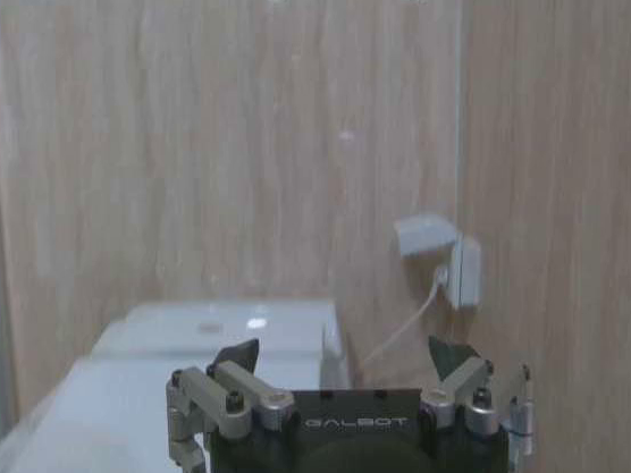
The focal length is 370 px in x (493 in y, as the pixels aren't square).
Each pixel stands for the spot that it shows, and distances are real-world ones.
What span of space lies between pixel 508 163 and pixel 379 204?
265 millimetres

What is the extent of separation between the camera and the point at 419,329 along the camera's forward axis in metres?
0.81

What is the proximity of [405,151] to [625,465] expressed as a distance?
0.53 meters

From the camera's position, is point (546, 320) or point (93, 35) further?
point (93, 35)

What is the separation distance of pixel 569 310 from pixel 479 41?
0.45 metres

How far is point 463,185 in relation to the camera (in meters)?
0.78

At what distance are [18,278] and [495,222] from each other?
1.05m

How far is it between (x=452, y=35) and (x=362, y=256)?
1.287ft

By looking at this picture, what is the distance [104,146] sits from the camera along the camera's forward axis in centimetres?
83.8

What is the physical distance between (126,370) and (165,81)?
483mm

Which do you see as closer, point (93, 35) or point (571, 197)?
point (571, 197)

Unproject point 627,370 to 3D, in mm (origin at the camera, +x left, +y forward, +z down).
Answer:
(-312, 348, 100)

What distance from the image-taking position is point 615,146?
1.180 feet

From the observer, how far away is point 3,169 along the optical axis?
0.87 metres

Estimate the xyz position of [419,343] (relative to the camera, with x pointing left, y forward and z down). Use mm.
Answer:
(-236, 817, 181)

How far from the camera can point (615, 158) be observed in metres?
0.36

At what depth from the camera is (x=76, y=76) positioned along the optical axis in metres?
0.83

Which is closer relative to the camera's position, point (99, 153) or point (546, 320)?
point (546, 320)

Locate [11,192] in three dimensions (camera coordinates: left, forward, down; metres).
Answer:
(0.696, 0.867, -0.076)

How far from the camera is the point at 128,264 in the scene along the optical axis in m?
0.85

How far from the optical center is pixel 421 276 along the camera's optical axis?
0.81m
